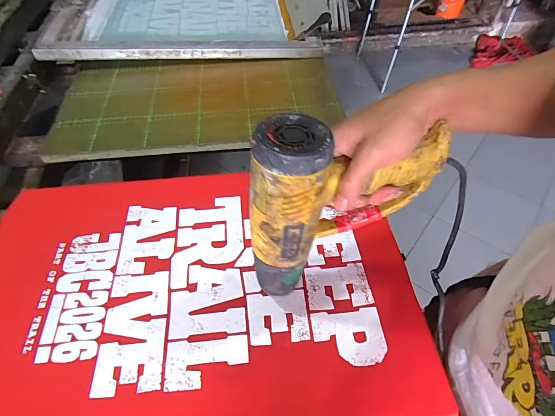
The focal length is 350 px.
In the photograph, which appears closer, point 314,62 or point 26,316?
point 26,316

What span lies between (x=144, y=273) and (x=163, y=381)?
15.3 centimetres

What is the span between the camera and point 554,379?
0.260m

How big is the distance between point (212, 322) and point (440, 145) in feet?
1.109

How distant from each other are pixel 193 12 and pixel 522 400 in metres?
1.107

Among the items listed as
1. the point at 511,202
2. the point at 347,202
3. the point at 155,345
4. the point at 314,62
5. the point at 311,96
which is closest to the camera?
the point at 347,202

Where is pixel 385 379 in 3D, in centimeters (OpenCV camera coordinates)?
(12.6, 20.1, 40.9)

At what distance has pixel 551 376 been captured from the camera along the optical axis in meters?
0.263

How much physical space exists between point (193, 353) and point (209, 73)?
66.2cm

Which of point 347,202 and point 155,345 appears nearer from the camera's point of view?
point 347,202

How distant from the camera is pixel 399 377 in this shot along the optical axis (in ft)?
1.349

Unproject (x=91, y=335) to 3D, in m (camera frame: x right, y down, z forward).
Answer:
(-0.234, 0.161, 0.442)

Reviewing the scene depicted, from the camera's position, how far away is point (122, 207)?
57.0 cm

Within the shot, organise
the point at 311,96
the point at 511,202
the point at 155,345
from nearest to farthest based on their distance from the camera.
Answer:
the point at 155,345, the point at 311,96, the point at 511,202

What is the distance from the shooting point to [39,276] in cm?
49.3

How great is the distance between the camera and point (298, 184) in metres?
0.290

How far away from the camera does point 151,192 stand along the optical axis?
58.9 centimetres

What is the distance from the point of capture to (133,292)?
1.572ft

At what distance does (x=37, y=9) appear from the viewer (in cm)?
111.6

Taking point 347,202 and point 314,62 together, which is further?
point 314,62

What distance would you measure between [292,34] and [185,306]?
75.6 centimetres

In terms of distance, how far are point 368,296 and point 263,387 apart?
179 millimetres

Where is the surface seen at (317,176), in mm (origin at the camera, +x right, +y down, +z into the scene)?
(33, -26, 291)
